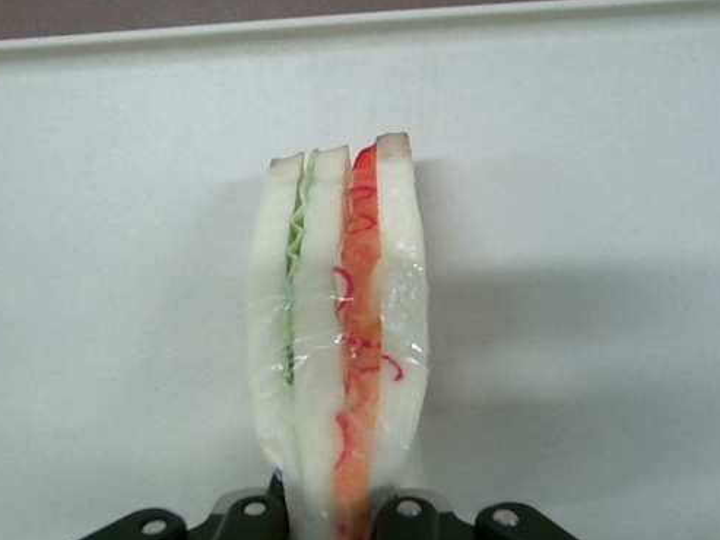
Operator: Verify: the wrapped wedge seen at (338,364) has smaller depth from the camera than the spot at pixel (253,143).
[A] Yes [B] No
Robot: [A] Yes
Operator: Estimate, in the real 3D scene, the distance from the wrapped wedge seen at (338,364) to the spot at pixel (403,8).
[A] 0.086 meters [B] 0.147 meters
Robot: [B] 0.147 meters
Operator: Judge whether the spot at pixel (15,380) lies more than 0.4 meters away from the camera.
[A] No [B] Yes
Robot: [A] No
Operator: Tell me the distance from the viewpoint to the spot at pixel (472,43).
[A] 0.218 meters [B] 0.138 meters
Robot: [A] 0.218 meters
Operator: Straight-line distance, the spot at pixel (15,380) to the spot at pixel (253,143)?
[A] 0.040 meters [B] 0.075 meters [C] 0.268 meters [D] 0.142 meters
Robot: [D] 0.142 meters
